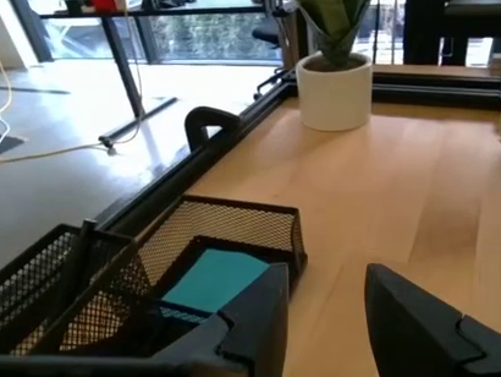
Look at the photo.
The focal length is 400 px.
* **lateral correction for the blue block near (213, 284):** left
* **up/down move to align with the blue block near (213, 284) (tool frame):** down: 0.09m
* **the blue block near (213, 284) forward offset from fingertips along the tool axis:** 0.16m
